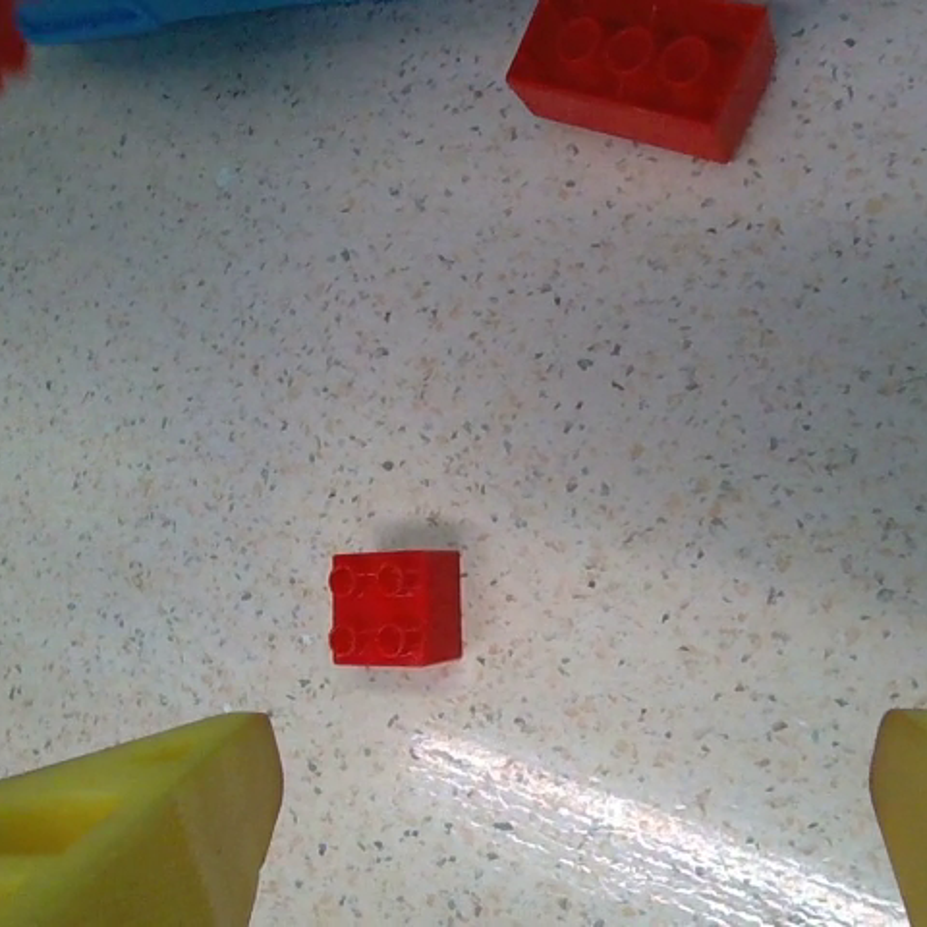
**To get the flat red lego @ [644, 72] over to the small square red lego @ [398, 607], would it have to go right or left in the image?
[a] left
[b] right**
a

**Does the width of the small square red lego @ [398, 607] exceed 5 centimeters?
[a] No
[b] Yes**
a

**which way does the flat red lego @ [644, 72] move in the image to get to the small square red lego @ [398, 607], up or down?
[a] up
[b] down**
b

